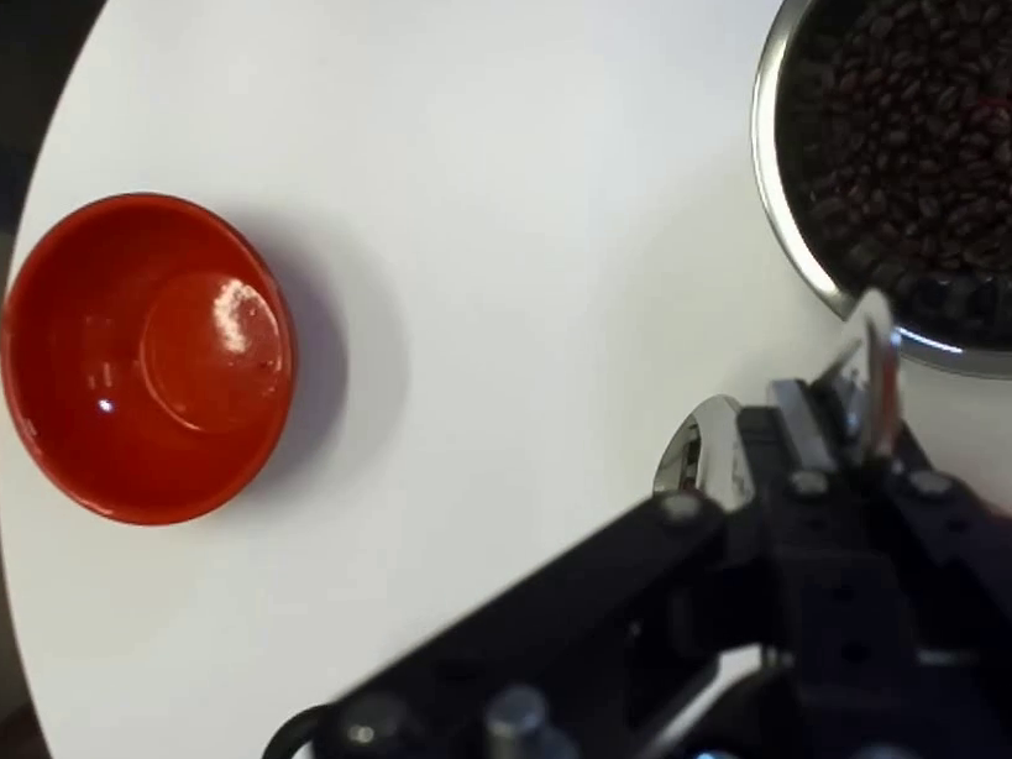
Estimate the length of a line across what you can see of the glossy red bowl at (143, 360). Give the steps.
Actual size ~ 16.0 cm
Edge pixels: (147, 194), (147, 524)
Apparent size = 524 - 194 = 330 px
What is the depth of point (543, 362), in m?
0.47
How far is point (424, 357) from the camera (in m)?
0.48
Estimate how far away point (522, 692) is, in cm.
8.8
